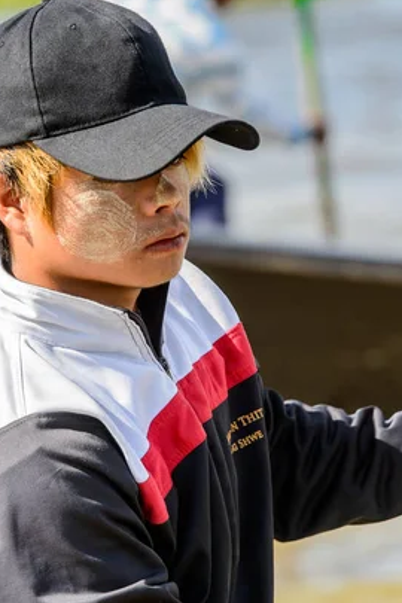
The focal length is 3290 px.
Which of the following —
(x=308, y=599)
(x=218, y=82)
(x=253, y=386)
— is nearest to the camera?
(x=253, y=386)

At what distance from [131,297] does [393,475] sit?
22.3 inches

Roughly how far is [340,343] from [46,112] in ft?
19.5

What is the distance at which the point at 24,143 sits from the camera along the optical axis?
2850 millimetres

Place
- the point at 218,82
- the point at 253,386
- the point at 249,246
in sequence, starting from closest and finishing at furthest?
the point at 253,386, the point at 249,246, the point at 218,82

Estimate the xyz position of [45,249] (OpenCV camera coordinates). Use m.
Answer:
(-0.14, -0.05, 2.93)

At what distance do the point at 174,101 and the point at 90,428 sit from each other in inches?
13.7

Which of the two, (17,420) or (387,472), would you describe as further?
(387,472)

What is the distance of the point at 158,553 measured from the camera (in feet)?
9.37

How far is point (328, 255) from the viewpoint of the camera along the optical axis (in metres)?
8.55

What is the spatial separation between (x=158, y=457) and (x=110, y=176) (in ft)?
0.83

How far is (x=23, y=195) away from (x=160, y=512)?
33cm

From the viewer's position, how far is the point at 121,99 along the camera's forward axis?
2845 mm

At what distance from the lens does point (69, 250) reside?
115 inches

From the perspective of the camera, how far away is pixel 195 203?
32.8 feet

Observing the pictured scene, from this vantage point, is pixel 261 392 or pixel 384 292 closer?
pixel 261 392

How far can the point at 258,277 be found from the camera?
29.4 feet

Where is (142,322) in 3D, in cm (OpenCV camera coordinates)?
(-5, 2, 299)

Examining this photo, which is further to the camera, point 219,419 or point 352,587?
point 352,587

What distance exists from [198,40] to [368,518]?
685cm

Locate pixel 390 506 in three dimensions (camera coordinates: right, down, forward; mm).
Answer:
(202, 219, 3506)

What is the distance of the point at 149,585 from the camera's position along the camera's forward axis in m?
2.68

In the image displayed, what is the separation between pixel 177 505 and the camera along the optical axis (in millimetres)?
2902
